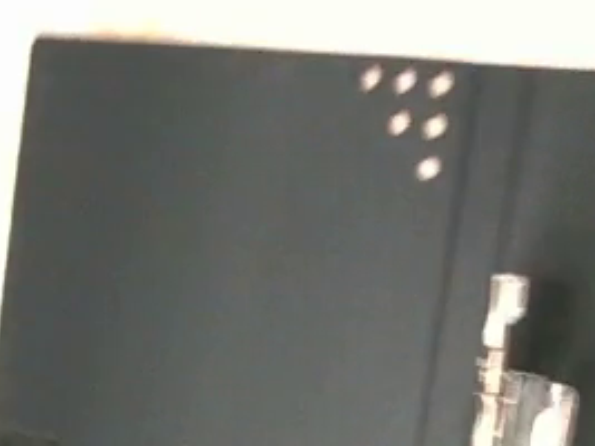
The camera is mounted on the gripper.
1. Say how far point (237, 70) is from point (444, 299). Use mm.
135 millimetres
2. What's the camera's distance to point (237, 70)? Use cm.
41.4 centimetres
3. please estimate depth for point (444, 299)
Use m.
0.343 metres
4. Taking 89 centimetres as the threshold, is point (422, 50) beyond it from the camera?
No
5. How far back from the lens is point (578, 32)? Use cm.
32.1 centimetres
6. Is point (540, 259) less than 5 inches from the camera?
No
